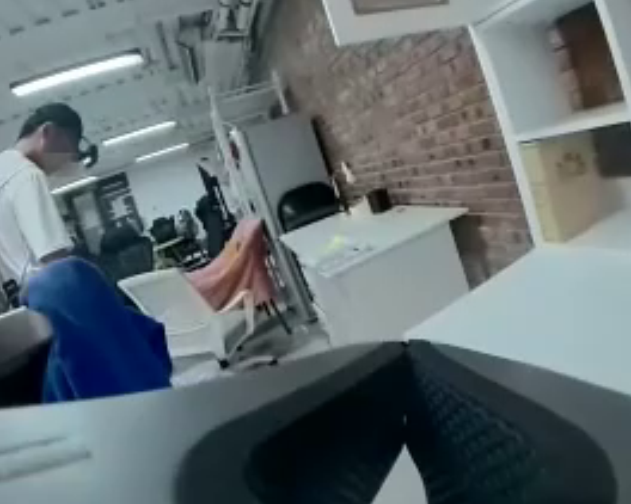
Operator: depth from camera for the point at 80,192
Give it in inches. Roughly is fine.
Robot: 152
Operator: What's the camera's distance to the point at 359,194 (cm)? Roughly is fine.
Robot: 243
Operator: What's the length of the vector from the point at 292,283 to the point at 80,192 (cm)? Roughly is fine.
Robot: 282
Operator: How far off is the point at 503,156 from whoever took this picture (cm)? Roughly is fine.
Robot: 106
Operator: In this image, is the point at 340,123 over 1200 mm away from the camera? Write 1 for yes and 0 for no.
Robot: 1
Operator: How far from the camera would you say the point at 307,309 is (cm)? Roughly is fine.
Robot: 283
